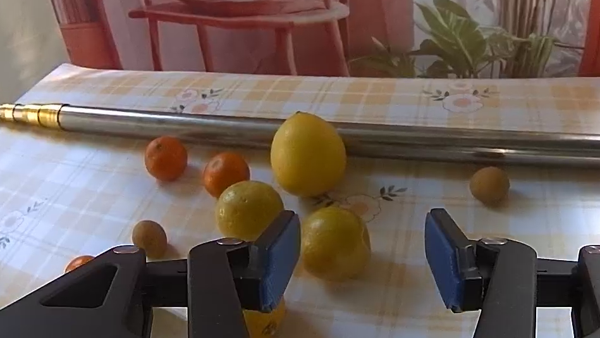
How far does the camera sit from the long metal pole? Answer in a sentence.
Measured from the camera, the long metal pole is 394 millimetres away.
Tell me how far into the scene the small brown fruit at pixel [491, 185] sits, measured from the camera. Answer in a sentence.
The z-distance from the camera to the small brown fruit at pixel [491, 185] is 323 millimetres.
Does the small brown fruit at pixel [491, 185] surpass 15 millimetres in width? (yes/no)
Yes.
